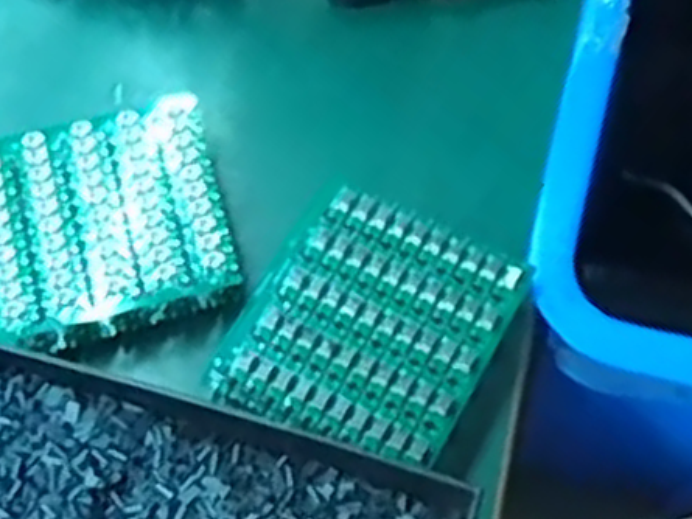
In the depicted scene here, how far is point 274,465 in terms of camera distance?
32.3 centimetres

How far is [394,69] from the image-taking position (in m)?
0.511

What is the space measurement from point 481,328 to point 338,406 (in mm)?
58

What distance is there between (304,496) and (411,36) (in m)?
0.256

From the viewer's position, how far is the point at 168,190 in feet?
1.351

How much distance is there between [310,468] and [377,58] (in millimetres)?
242

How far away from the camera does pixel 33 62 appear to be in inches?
18.99

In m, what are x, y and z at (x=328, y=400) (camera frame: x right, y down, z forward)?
(-0.006, 0.049, 0.377)

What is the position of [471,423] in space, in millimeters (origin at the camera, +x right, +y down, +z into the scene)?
(46, 60, 399)

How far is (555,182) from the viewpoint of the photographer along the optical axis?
16.66 inches

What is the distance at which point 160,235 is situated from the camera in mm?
404

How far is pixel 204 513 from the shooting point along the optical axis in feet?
1.032

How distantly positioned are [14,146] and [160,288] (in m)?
0.082

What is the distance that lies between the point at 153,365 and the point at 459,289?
0.383 feet

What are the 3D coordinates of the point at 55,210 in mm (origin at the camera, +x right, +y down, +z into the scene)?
(-107, -17, 409)

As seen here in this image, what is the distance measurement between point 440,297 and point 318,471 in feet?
0.311

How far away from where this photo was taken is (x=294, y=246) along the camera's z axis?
41.3 cm

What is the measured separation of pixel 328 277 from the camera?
15.68 inches
